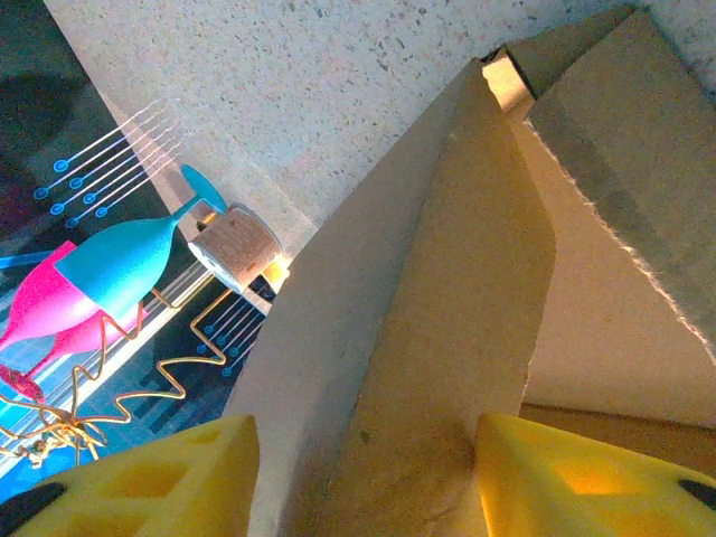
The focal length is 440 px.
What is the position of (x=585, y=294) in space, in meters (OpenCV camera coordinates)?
(0.103, 0.010, 0.198)

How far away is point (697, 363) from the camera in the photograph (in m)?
0.182

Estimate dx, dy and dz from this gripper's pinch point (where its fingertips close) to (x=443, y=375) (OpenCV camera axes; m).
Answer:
(0.017, -0.013, 0.001)

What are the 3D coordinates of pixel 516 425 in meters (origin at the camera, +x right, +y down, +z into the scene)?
(0.029, 0.029, 0.082)

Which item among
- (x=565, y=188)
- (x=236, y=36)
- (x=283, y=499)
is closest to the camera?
(x=283, y=499)

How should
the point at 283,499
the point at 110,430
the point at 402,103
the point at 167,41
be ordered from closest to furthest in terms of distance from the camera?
the point at 283,499, the point at 402,103, the point at 167,41, the point at 110,430

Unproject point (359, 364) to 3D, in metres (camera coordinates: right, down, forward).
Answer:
(0.000, 0.018, 0.084)

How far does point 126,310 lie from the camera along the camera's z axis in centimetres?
45.5

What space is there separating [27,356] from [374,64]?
0.757 meters

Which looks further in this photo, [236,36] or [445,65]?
[236,36]

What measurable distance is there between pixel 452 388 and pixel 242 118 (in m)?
0.274

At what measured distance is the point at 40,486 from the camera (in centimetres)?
6.4

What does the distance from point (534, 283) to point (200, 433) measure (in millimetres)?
94

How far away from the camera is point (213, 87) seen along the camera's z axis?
1.002ft

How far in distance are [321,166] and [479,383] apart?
21.2 centimetres

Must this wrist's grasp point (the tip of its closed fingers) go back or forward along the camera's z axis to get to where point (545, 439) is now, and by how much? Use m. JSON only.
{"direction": "back", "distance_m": 0.017}

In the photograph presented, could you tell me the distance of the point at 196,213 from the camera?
0.576 m

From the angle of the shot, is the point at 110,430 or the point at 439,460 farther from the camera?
the point at 110,430

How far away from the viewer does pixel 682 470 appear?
66 mm

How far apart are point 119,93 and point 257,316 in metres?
0.562

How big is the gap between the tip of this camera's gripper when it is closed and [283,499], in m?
0.021

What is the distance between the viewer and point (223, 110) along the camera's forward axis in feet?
1.049

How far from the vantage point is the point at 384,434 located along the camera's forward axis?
82 millimetres

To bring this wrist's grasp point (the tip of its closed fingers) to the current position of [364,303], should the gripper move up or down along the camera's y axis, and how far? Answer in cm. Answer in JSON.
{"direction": "up", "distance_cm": 2.8}

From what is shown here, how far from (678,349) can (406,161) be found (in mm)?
152

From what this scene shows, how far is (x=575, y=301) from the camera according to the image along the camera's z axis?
0.206m

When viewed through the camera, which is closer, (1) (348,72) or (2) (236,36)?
(1) (348,72)
